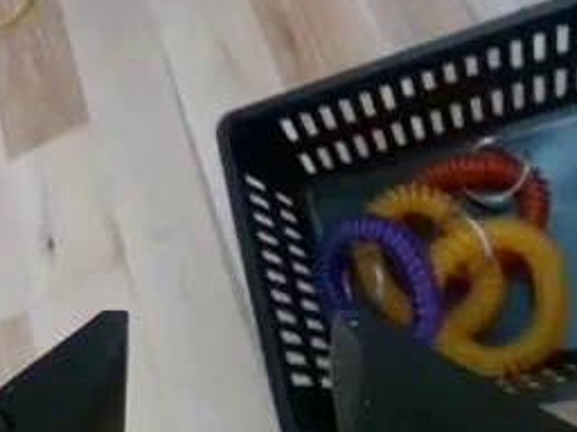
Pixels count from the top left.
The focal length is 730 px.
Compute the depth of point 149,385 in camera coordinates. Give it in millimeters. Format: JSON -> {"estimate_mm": 288}
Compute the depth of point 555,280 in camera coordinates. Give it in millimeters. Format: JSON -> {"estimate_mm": 249}
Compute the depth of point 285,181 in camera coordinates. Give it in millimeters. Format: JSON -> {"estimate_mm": 280}
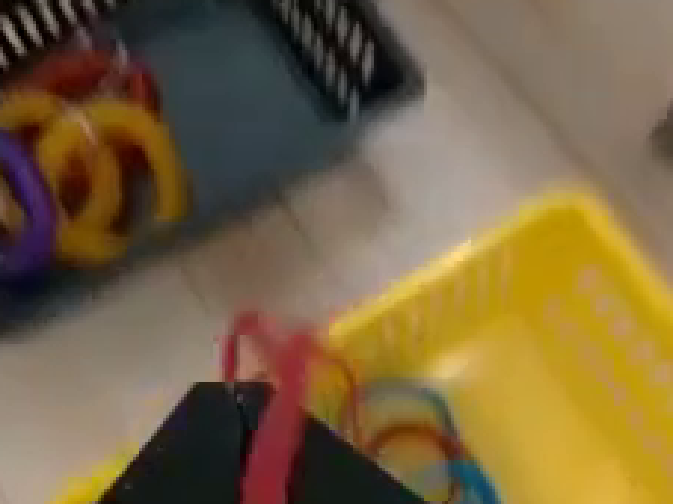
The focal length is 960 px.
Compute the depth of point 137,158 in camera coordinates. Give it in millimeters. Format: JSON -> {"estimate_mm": 300}
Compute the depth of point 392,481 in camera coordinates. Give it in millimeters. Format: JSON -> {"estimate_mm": 80}
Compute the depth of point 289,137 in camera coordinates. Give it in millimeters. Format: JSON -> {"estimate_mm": 309}
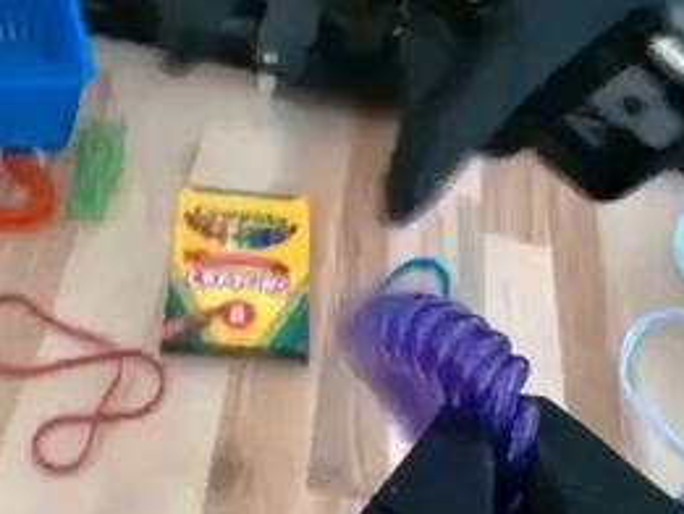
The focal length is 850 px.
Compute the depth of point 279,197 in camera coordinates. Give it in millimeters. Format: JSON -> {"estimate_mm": 492}
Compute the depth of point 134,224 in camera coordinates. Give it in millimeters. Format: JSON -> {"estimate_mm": 467}
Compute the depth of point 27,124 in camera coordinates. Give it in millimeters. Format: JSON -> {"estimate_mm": 462}
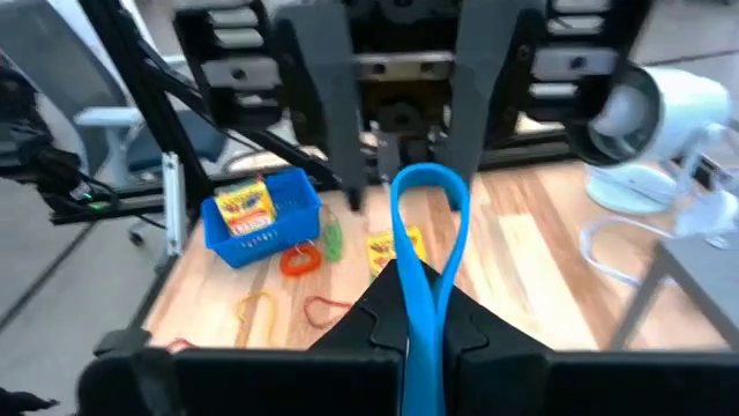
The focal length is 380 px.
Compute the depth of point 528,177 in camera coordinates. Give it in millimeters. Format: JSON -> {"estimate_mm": 564}
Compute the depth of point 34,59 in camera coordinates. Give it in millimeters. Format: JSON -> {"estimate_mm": 1348}
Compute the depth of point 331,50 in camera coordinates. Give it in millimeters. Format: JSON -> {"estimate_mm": 131}
